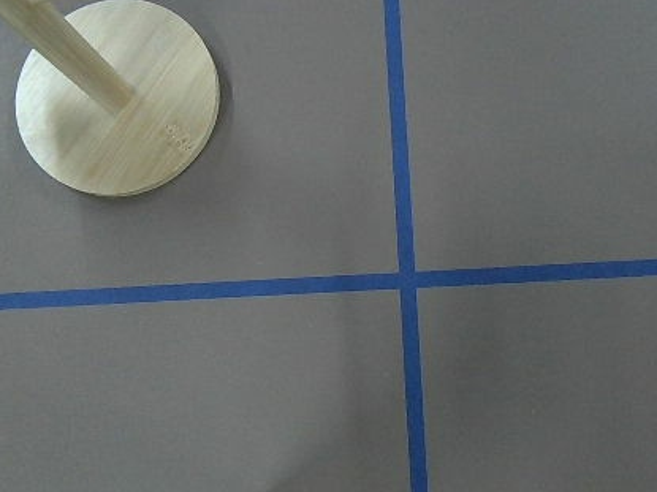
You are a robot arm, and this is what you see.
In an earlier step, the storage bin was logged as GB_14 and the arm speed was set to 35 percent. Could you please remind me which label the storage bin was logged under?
The storage bin was logged as GB_14.
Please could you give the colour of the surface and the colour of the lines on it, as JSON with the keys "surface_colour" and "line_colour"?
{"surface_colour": "grey", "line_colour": "blue"}
Estimate the camera's range to the spot at column 119, row 95. (in metres) Round it. Just the number.
0.45
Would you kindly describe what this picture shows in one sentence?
A light wooden stand with a round base and an upright post sits on a plain grey surface marked with two crossing blue lines.
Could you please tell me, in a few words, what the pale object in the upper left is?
A wooden stand with a post
Please determine how far apart the point at column 98, row 382 and the spot at column 119, row 95 are. (in metres) Round it. Just the number.
0.17
